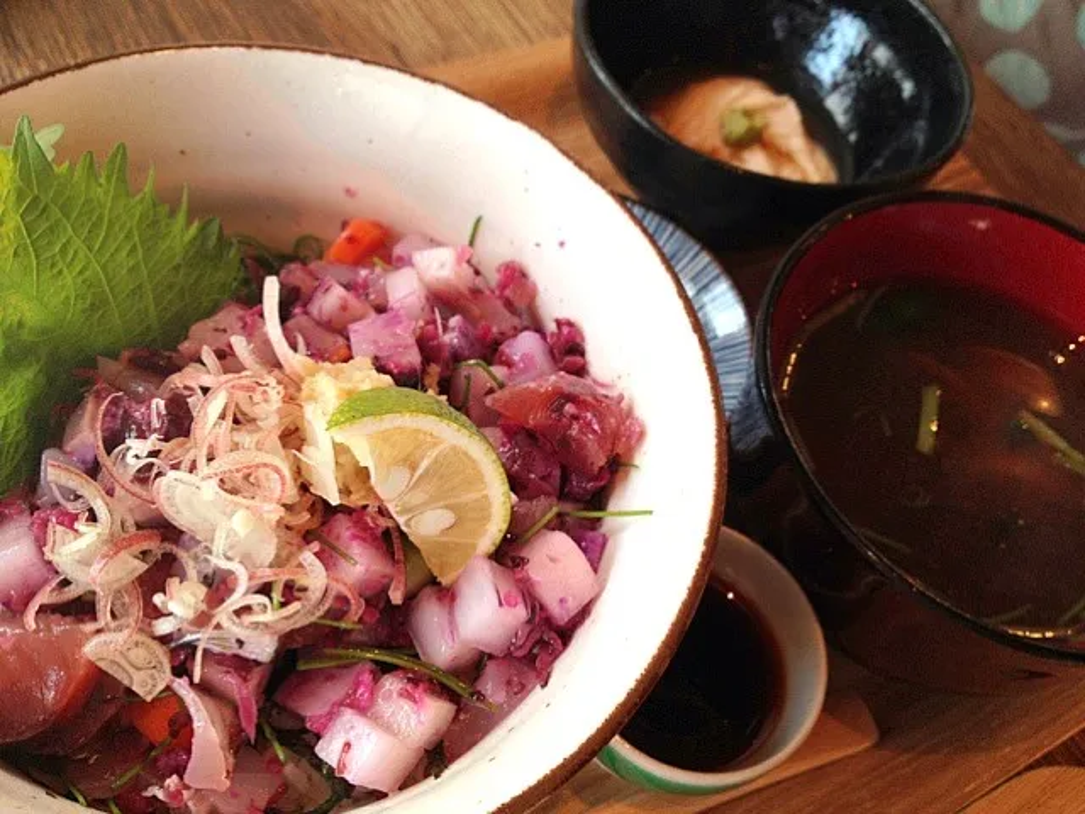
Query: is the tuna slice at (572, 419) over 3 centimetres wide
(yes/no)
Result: No
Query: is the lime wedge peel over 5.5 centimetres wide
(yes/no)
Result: No
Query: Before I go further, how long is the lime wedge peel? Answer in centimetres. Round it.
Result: 4 centimetres
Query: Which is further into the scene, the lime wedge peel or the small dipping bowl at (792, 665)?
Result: The small dipping bowl
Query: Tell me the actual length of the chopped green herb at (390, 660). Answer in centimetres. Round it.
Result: 4 centimetres
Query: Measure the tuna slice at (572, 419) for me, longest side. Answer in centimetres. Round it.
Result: 3 centimetres
